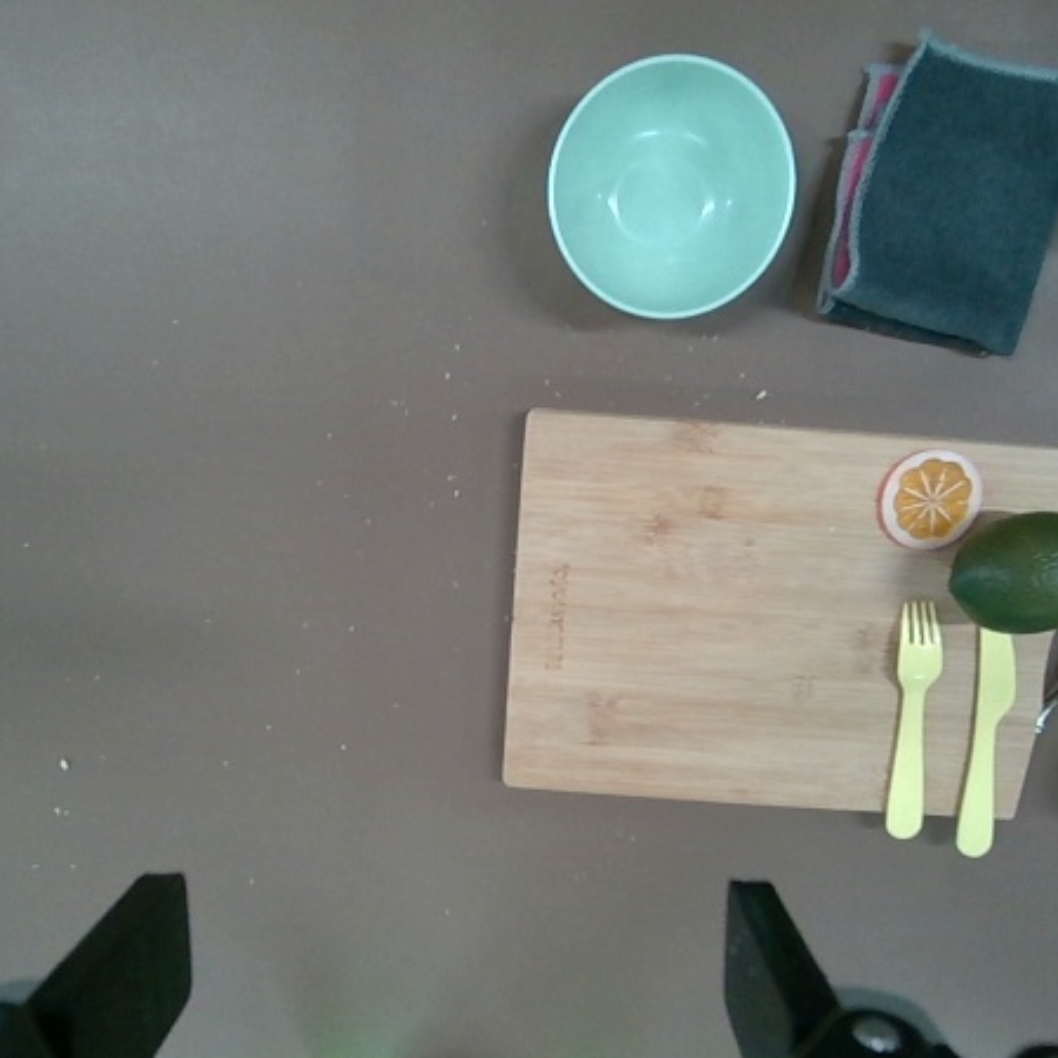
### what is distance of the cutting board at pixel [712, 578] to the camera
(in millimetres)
about 536 millimetres

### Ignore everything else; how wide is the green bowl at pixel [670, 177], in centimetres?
about 11.9 centimetres

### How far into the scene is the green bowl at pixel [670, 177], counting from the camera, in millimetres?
about 475 millimetres

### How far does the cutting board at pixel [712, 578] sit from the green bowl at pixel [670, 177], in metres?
about 0.221 metres

